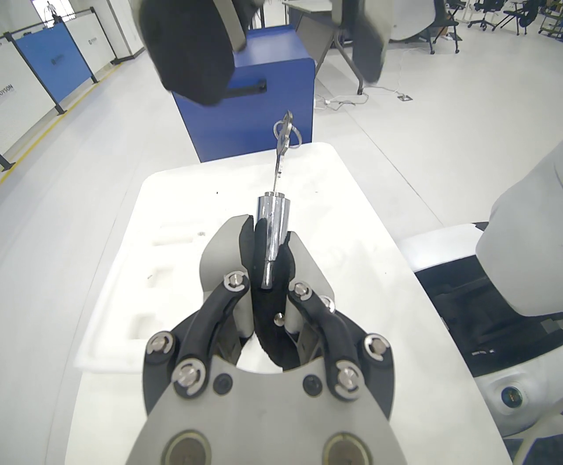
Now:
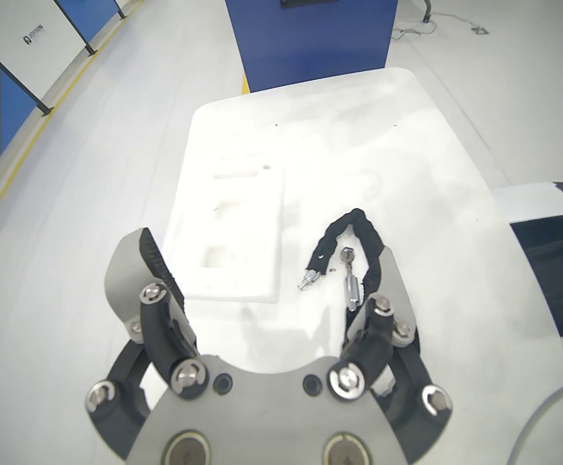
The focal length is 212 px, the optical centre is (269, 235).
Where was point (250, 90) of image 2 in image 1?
[199, 159]
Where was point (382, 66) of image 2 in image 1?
[309, 140]
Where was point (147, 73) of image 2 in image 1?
[114, 134]
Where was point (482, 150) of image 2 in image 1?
[414, 198]
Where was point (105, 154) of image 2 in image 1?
[62, 211]
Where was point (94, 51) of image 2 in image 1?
[63, 111]
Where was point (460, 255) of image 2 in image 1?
[371, 307]
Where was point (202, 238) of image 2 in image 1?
[133, 307]
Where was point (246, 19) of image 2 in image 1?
[190, 105]
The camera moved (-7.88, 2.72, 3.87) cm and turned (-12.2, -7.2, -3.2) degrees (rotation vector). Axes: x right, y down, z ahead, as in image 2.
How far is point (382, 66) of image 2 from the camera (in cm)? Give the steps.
Same point in image 1: (309, 140)
Lens distortion: too large to triangulate
Depth ≈ 55.8 cm
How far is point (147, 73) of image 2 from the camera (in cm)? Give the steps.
Same point in image 1: (114, 134)
Lens distortion: too large to triangulate
Depth ≈ 207.8 cm
